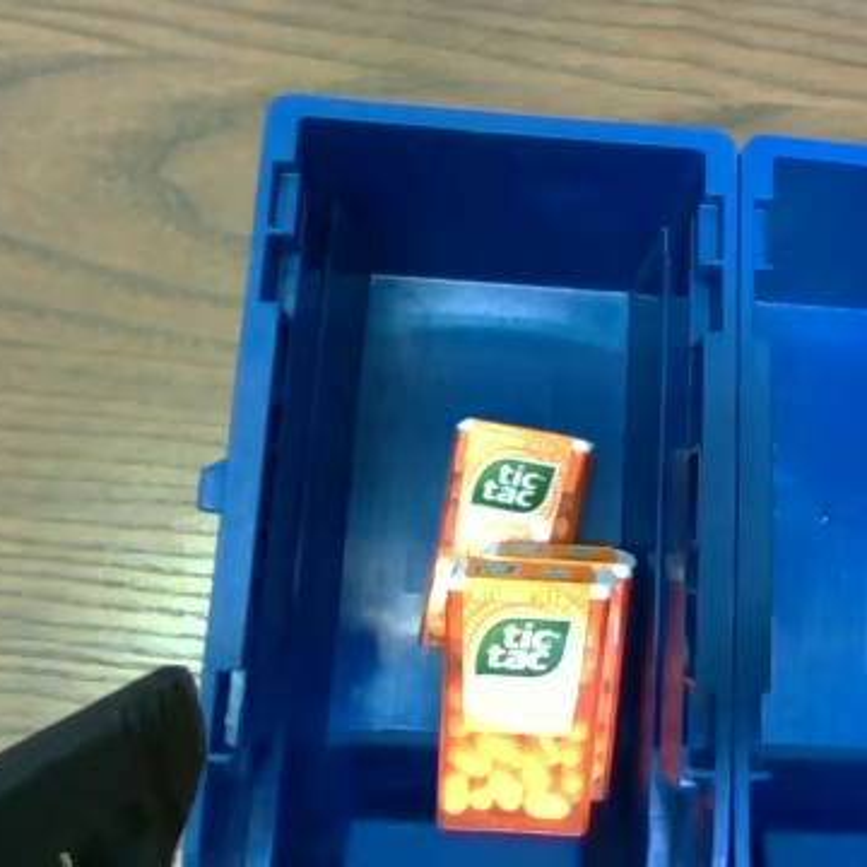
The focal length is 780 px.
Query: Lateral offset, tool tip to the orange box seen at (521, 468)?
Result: 0.013 m left.
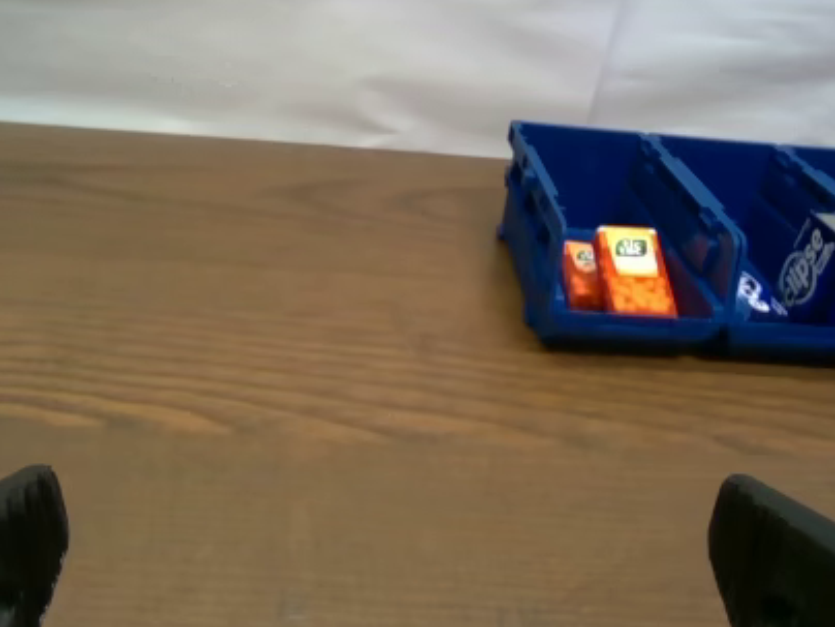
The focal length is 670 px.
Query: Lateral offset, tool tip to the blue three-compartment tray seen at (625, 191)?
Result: 0.157 m right.
